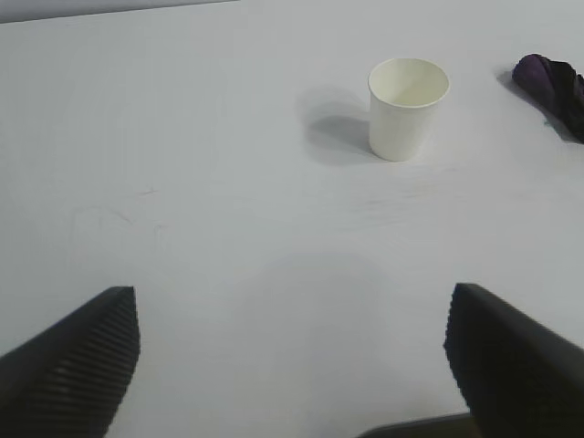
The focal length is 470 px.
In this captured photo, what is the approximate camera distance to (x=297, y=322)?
0.394 metres

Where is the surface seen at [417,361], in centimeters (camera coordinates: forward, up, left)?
(37.2, -12.2, -9.4)

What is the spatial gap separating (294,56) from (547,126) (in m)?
0.314

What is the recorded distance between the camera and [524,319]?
0.100 m

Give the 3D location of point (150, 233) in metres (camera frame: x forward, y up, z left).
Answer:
(0.450, -0.025, 0.140)

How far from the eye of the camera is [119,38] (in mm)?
640

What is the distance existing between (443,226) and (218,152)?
246mm

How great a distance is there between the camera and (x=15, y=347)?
1.262 ft

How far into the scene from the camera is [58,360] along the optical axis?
85mm

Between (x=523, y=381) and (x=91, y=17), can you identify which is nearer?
(x=523, y=381)

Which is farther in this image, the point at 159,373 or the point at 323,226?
the point at 323,226

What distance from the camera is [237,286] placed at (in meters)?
0.415

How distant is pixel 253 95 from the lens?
22.38 inches

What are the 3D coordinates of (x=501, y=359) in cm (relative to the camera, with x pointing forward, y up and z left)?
(9.7, -3.1, -4.2)

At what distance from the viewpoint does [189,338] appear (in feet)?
1.270

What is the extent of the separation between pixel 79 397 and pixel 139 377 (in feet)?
0.994

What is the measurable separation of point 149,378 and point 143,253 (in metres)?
0.116

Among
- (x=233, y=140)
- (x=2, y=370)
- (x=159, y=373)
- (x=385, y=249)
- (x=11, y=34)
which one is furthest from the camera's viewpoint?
(x=11, y=34)

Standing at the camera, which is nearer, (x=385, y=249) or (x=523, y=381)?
(x=523, y=381)

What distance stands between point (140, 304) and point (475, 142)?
37.9cm

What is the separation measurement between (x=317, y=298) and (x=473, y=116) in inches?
11.48

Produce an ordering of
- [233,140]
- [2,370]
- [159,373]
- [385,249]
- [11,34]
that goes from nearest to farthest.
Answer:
[2,370] < [159,373] < [385,249] < [233,140] < [11,34]

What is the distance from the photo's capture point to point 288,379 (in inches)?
14.42
